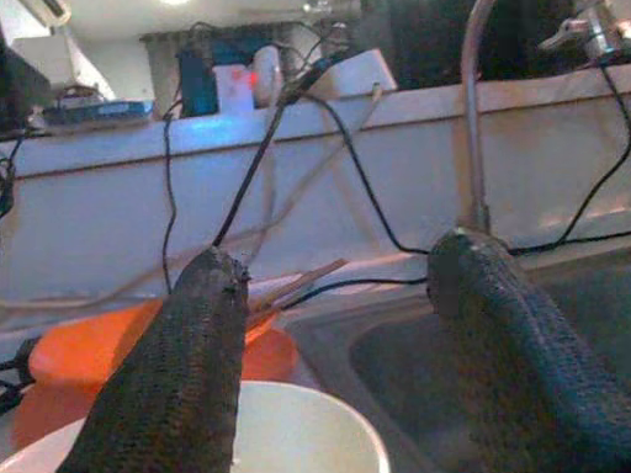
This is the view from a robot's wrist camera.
point (371, 399) camera range:
0.368 meters
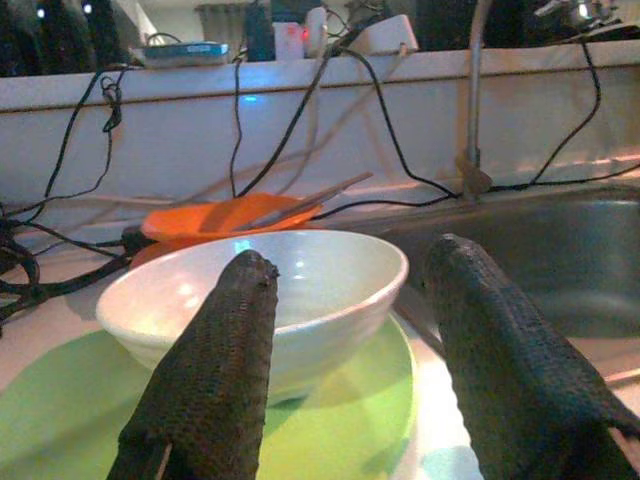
point (456, 252) camera range:
0.090 meters
